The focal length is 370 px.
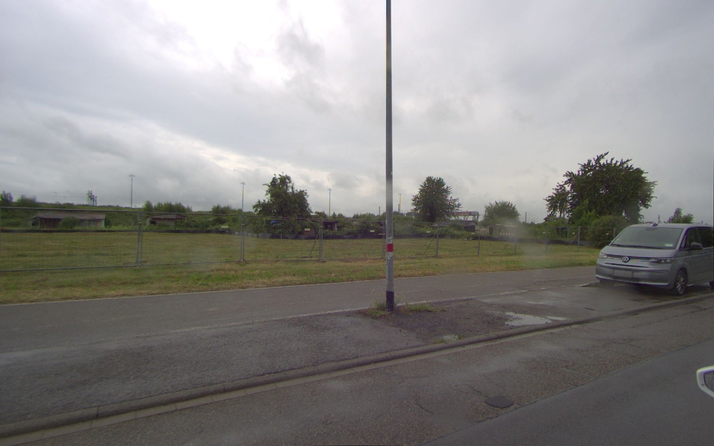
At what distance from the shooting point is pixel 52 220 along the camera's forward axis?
189 feet

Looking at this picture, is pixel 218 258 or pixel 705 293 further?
pixel 218 258

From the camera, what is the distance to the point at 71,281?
901cm

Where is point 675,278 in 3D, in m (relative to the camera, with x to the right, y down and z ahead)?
(8.46, 1.37, 9.80)

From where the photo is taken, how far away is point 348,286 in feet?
30.1

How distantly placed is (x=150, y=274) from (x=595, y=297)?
11535mm

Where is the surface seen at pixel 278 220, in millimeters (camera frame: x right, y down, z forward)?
(-10158, -653, 45771)

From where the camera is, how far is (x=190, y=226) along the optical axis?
212ft

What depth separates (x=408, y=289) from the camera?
9068 mm

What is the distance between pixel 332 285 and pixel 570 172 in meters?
56.8

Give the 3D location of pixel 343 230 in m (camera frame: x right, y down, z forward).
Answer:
(-2.25, 0.66, 49.40)

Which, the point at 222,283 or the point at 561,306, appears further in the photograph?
the point at 222,283

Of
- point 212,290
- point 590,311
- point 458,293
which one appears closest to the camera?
point 590,311

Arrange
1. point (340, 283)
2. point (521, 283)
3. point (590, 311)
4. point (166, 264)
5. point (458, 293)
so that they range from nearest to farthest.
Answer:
1. point (590, 311)
2. point (458, 293)
3. point (340, 283)
4. point (521, 283)
5. point (166, 264)

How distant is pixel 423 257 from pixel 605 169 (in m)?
45.3

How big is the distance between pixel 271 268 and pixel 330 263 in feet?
10.2

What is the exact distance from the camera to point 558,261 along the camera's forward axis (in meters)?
15.9

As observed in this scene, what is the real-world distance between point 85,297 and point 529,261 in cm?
1487

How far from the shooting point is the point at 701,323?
6291 millimetres

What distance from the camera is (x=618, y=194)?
162 ft

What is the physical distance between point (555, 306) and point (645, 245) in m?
4.21

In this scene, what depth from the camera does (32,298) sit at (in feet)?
23.2

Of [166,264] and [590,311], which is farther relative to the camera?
[166,264]
